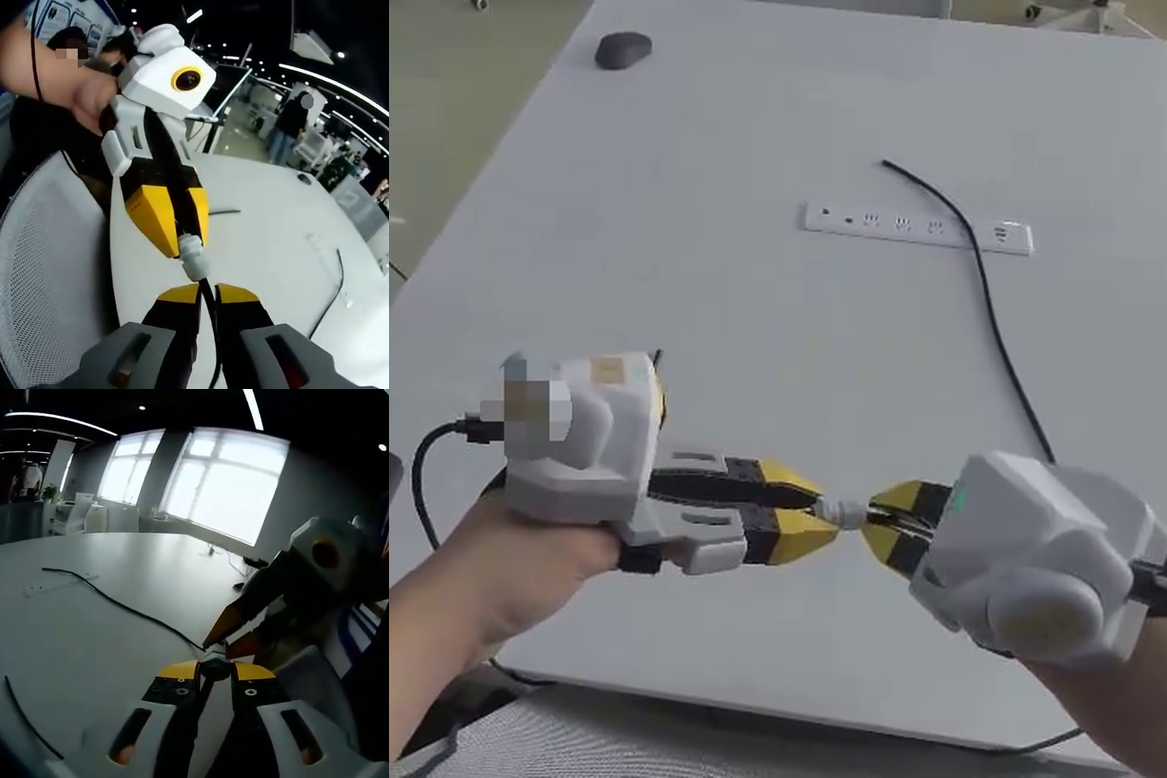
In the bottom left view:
Q1. Please determine how far apart pixel (x=112, y=515) and pixel (x=157, y=472) are.
A. 9.9 feet
B. 6.0 feet
A1. B

Q2. Camera distance of pixel (x=188, y=699)? Measure in feet.
A2. 0.2 feet

Q3. So how far away from us is pixel (x=157, y=472) in this picture?
A. 15.5 feet
B. 9.3 feet
C. 25.9 feet
A3. B

